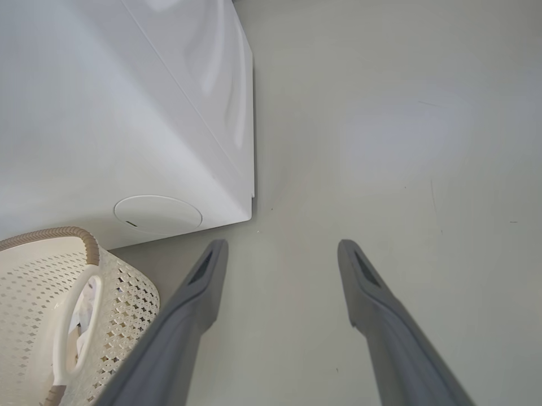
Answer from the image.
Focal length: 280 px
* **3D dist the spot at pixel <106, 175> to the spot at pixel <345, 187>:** 0.29 metres
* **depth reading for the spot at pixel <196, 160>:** 0.28 metres
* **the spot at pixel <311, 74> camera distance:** 0.52 metres
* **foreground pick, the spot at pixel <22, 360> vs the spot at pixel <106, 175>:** The spot at pixel <106, 175>
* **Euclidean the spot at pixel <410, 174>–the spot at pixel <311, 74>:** 0.28 metres
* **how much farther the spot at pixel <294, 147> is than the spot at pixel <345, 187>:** 0.06 metres
